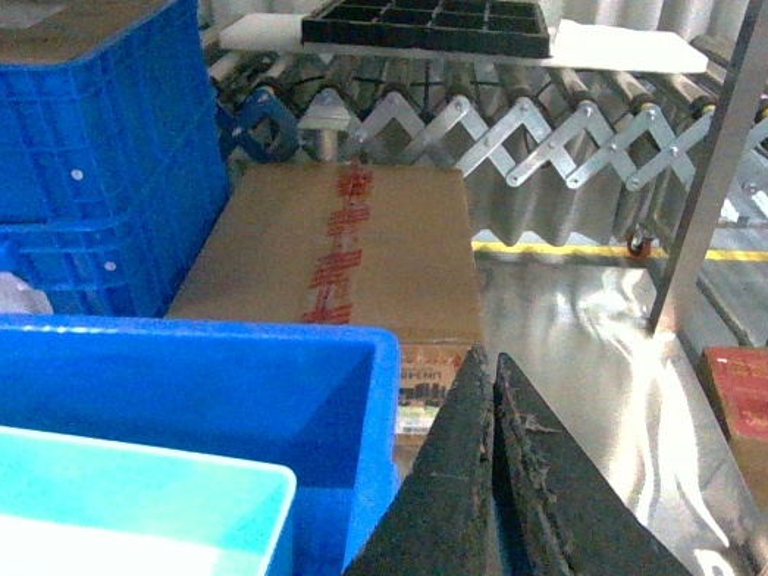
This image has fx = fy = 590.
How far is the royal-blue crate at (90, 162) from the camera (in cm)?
55.7
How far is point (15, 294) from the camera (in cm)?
62.2
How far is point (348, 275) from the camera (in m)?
0.787
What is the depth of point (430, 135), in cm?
103.7
